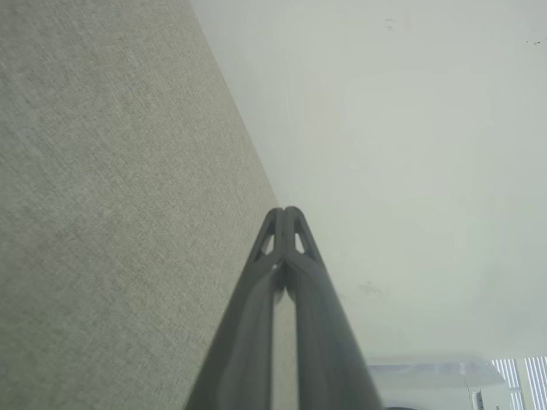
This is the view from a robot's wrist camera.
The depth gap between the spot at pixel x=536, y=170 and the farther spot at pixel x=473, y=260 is 192 mm.
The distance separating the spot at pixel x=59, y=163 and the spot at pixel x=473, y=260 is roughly 948 mm.
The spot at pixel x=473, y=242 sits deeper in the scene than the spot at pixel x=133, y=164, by 545 mm.
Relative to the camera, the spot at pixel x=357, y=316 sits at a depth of 998 mm.
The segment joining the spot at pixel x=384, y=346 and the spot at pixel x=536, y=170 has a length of 837 mm.
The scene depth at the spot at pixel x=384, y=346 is 1106 mm.
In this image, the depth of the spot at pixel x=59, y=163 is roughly 150 mm.
